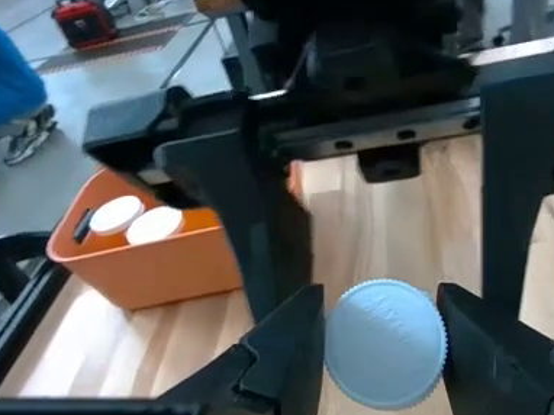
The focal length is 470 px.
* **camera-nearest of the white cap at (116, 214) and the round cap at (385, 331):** the round cap
